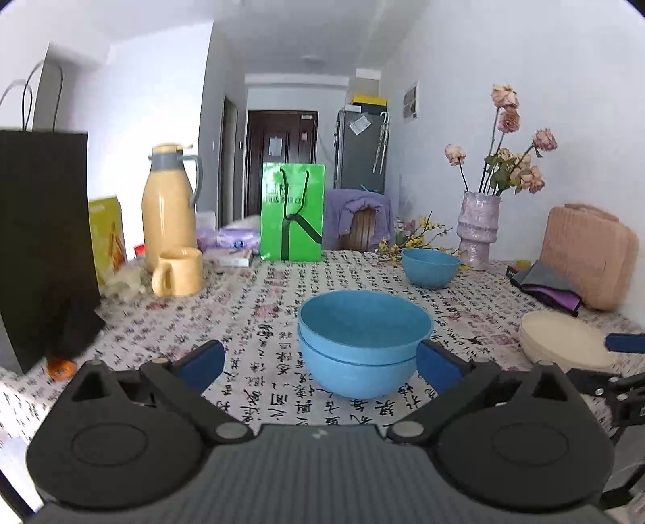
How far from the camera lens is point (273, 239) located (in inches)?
31.95

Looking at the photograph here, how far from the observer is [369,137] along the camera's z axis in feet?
10.08

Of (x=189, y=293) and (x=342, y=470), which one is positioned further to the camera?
(x=189, y=293)

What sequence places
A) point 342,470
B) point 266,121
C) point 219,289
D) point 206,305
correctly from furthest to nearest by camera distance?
point 266,121 > point 219,289 > point 206,305 > point 342,470

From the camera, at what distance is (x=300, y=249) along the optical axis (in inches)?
32.36

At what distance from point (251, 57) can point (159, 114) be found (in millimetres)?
1698

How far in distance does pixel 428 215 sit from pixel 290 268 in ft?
5.22

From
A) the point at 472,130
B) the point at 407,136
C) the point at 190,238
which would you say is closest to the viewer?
the point at 190,238

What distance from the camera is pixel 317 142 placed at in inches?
184.72

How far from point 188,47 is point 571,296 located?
3470 mm

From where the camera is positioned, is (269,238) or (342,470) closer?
(342,470)

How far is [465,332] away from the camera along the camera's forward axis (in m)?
0.47

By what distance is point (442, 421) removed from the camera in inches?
2.40

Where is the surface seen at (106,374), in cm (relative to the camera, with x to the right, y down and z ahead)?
(-6.6, 3.3, 7.2)

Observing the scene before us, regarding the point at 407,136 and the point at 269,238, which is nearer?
the point at 269,238

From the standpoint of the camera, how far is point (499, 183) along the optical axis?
0.74m

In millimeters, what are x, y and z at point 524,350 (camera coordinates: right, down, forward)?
(306, 123, 365)

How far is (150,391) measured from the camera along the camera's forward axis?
0.251ft

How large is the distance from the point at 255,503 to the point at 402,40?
135.22 inches

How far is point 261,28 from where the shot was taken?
2.43 metres

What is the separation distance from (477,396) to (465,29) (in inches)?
80.58

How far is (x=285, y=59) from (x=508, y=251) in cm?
385.3

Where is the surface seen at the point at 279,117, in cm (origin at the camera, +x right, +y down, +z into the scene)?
(-69.2, -251.9, 453.8)
